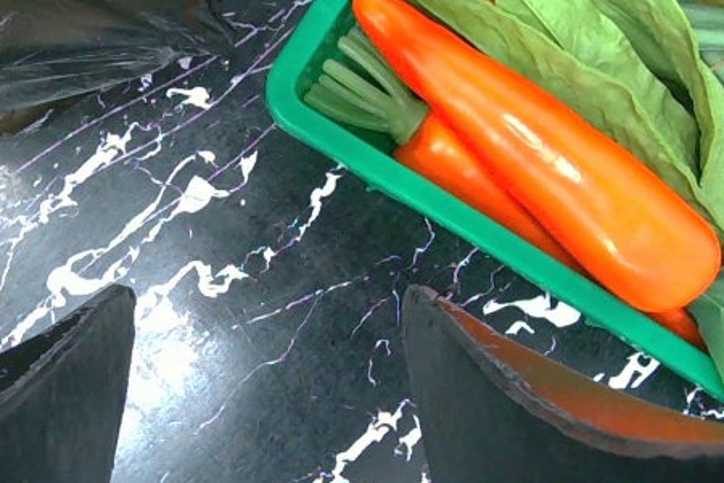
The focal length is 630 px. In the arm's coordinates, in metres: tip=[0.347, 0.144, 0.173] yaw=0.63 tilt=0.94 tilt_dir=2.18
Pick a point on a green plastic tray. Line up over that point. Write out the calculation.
Green plastic tray: at (362, 152)
Spot straight below the gripper: (264, 286)
Gap right in the image ≈ 0.038 m
Gap up in the image ≈ 0.054 m
Image right, in the arm's axes = (cos(yaw), sin(yaw)) = (cos(0.63), sin(0.63)) = (0.808, 0.589)
Image up, in the arm's axes = (-sin(yaw), cos(yaw)) = (-0.589, 0.808)
Move = gap right · image right + gap up · image up = 0.038 · (0.808, 0.589) + 0.054 · (-0.589, 0.808) = (-0.001, 0.066) m
Goal = tip + move = (0.347, 0.144) + (-0.001, 0.066) = (0.346, 0.210) m
Distance to move = √((-0.001)² + 0.066²) = 0.066 m
Lined up before the move (within 0.02 m)? 0.066 ≥ 0.02, so no
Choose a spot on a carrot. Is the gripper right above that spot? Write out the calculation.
Carrot: at (610, 211)
Spot straight below the gripper: (264, 286)
Gap right in the image ≈ 0.130 m
Gap up in the image ≈ 0.029 m
Image right, in the arm's axes = (cos(yaw), sin(yaw)) = (cos(0.63), sin(0.63)) = (0.808, 0.589)
Image up, in the arm's axes = (-sin(yaw), cos(yaw)) = (-0.589, 0.808)
Move = gap right · image right + gap up · image up = 0.130 · (0.808, 0.589) + 0.029 · (-0.589, 0.808) = (0.088, 0.100) m
Goal = tip + move = (0.347, 0.144) + (0.088, 0.100) = (0.435, 0.244) m
Distance to move = √(0.088² + 0.100²) = 0.133 m
Lined up (within 0.02 m)? 0.133 ≥ 0.02, so no
